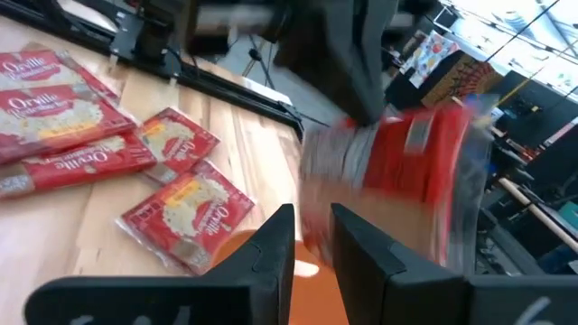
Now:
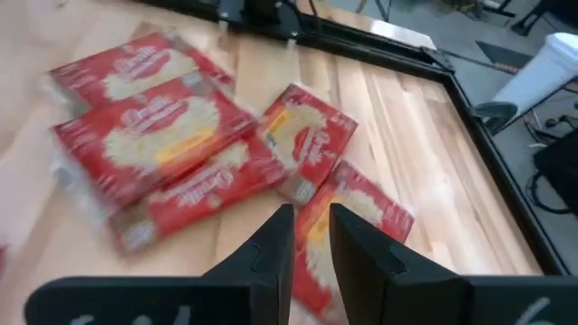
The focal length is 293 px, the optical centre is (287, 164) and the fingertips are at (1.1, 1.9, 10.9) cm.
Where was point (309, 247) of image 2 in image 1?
[165, 208]
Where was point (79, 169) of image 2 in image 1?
out of view
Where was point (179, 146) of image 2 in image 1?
[61, 129]
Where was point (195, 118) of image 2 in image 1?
[79, 114]
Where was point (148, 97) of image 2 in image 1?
[35, 93]
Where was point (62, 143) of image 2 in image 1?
out of view
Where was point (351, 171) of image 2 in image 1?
[209, 167]
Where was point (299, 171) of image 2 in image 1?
[166, 163]
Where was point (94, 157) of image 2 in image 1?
out of view
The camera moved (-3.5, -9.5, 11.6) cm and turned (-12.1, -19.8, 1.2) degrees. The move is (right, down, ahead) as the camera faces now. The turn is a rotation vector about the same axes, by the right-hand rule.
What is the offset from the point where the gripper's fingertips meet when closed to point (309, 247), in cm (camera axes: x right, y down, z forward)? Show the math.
In image 1: (165, 208)
Lens distortion: small
With the camera's turn undone = (165, 208) rotated by (12.1, 19.8, -1.2) degrees = (274, 146)
Shift in y = 146 − 247 = -101 px
Pixels from centre = 146 − 164 = -18 px
Depth = (focal length × move down − pixels from centre × move ahead) / shift = (293 × (-9.5) − (-18) × 11.6) / (-101) = (-2783.5 − (-208.8)) / (-101) = -2574.7 / (-101) = 25.5 cm
Right of the camera = (x − centre x) × depth / focal length = (309 − 287) × 25.5 / 293 = 1.9 cm
Down from the camera = (y − centre y) × depth / focal length = (247 − 164) × 25.5 / 293 = 7.2 cm
Offset = (right, down, depth) − fingertips = (1.9, 7.2, 25.5) − (1.1, 1.9, 10.9) = (0.8, 5.3, 14.6) cm
Is that point where the fingertips would close? no
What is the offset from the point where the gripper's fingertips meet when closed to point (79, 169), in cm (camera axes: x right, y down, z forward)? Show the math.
In image 1: out of view, so can't triangulate
Depth ≈ 23.4 cm
Right of the camera ≈ -16.9 cm
Down from the camera ≈ 0.4 cm
Offset = (right, down, depth) − fingertips = (-16.9, 0.4, 23.4) − (1.1, 1.9, 10.9) = (-18.0, -1.5, 12.5) cm
Is that point where the fingertips would close? no
